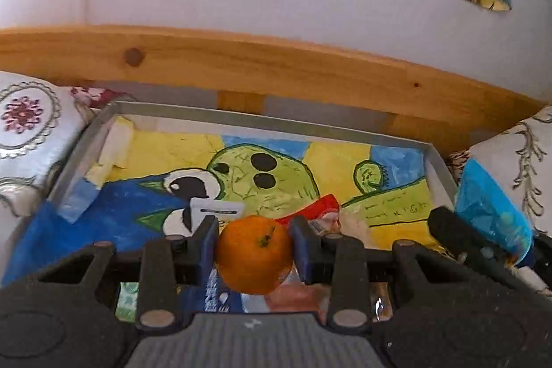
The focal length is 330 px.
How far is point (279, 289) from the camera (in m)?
0.196
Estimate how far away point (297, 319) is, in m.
0.060
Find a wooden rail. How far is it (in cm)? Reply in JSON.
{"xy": [207, 62], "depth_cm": 30.1}
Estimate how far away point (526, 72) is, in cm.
36.4
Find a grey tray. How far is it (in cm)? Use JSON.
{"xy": [84, 148], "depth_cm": 26.4}
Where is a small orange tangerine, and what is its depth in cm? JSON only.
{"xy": [254, 254], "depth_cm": 12.6}
